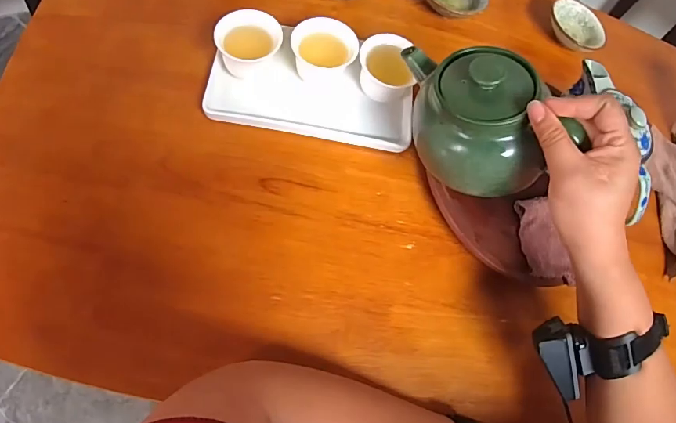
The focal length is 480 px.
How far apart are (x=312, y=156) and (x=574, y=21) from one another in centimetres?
43.6

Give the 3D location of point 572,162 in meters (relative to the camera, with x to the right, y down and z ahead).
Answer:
(0.158, -0.032, 0.296)

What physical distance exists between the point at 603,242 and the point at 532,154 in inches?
3.60

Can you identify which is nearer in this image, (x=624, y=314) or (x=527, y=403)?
(x=624, y=314)

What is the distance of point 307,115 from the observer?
462mm

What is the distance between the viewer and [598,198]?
290 mm

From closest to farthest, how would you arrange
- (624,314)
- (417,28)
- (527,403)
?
(624,314) < (527,403) < (417,28)

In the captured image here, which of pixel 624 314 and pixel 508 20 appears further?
pixel 508 20

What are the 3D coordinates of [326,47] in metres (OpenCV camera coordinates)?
(-0.010, -0.154, 0.437)

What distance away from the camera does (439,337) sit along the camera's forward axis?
16.91 inches

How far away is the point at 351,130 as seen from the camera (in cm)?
46.7

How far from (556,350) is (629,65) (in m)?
0.521

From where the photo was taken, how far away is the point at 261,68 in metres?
0.457

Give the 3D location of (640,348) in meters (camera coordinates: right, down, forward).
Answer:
(0.232, 0.105, 0.305)

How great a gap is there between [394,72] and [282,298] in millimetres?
232

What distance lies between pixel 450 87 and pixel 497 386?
0.918 ft

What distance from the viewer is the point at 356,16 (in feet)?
1.732

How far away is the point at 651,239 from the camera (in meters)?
0.525

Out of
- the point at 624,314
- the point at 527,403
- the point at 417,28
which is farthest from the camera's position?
the point at 417,28

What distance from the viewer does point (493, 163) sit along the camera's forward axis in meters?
0.353

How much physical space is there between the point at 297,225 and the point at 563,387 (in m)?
0.272

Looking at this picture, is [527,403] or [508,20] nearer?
[527,403]

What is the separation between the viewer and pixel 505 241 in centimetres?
44.7
